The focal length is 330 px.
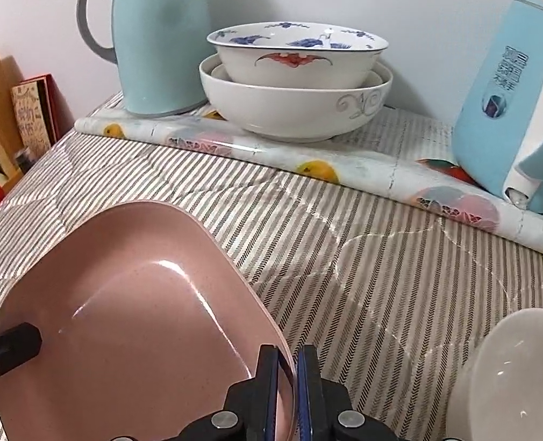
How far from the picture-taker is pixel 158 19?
0.308 metres

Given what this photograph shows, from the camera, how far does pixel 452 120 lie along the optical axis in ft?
1.261

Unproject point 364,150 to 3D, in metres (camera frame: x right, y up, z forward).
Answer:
(0.090, 0.071, 0.313)

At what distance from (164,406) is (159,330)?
0.135 feet

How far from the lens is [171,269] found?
178mm

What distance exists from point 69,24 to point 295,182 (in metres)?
0.577

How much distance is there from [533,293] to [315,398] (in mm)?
247

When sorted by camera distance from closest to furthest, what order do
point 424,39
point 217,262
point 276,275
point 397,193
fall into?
point 217,262 → point 276,275 → point 397,193 → point 424,39

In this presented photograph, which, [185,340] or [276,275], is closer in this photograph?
[185,340]

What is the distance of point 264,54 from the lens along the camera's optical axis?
9.81 inches

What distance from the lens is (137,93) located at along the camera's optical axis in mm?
371

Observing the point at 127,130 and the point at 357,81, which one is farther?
the point at 127,130

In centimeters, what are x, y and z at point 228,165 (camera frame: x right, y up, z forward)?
(-4.2, 5.4, 32.0)

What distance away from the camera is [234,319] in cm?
15.2

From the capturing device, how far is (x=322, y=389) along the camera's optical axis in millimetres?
86

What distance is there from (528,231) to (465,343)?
0.124 metres

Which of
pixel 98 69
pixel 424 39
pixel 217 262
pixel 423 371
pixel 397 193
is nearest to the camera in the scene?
pixel 217 262

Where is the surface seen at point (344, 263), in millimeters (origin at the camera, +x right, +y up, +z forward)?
(54, -31, 239)

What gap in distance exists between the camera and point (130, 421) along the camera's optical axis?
13.4 cm

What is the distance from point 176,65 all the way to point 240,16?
12.3 centimetres

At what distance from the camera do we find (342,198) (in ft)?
0.932

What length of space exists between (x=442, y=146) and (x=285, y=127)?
19.3 cm
